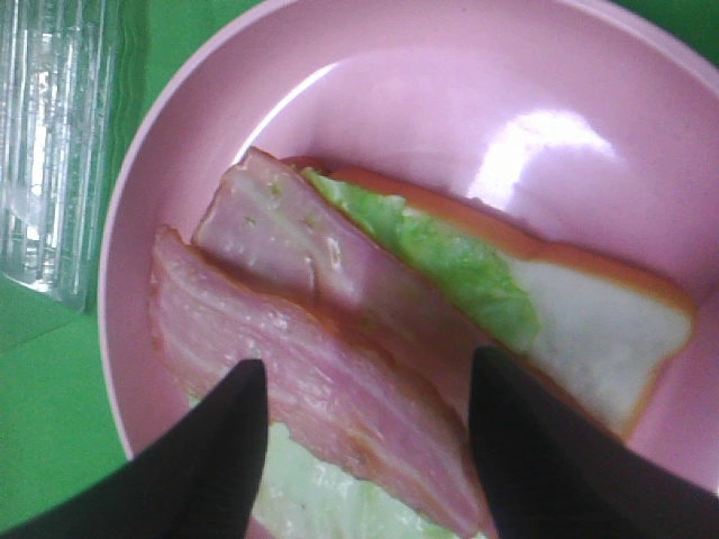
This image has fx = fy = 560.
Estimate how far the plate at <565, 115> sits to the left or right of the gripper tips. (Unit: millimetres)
Right: 52 millimetres
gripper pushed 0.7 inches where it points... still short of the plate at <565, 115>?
Yep
